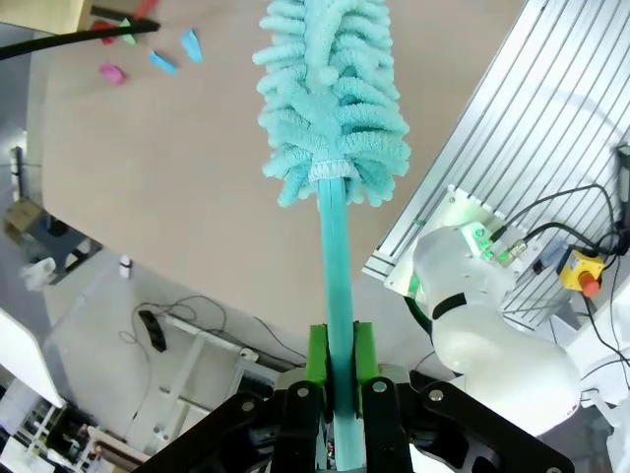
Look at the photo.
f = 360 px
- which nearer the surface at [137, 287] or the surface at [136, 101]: the surface at [136, 101]
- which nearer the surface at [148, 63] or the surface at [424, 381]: the surface at [148, 63]
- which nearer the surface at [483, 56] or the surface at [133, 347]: the surface at [483, 56]
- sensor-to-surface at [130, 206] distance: 53.1 centimeters
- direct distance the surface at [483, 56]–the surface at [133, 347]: 263.5 centimeters
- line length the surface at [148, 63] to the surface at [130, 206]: 23.6 centimeters
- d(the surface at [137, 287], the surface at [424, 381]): 180.4 centimeters
